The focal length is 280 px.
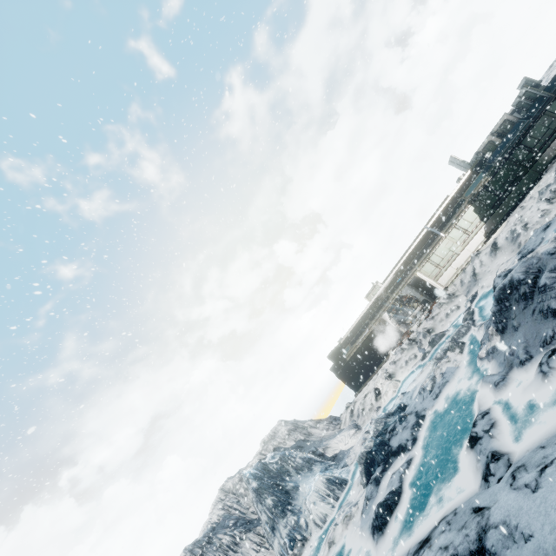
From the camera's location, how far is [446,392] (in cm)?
1342

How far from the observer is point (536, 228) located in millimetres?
17141

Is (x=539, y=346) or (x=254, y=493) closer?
(x=539, y=346)

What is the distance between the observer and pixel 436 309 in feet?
74.6

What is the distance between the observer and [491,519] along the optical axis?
607 cm

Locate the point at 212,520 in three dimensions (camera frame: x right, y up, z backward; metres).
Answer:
(-5.25, -19.43, -22.25)

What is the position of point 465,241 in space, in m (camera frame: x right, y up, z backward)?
(16.22, 3.12, -24.08)

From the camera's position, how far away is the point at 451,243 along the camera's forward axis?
24.6m

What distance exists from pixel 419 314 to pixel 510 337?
669 inches

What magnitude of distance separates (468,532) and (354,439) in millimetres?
16929

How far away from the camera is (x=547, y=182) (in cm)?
1956

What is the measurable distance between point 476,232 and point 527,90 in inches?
441

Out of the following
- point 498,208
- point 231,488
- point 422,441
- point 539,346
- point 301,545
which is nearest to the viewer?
point 539,346

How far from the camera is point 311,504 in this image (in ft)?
54.9

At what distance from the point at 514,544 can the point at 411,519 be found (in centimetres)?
544

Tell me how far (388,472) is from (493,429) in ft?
21.1

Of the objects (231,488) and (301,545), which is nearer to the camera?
(301,545)

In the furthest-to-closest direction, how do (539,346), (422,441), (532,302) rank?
(422,441) → (532,302) → (539,346)

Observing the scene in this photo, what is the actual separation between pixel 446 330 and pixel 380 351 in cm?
959

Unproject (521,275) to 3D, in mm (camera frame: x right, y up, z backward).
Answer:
(9348, 83, -10664)

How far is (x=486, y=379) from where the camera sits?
35.2 feet

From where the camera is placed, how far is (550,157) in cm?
2098

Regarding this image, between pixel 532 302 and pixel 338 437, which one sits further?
pixel 338 437
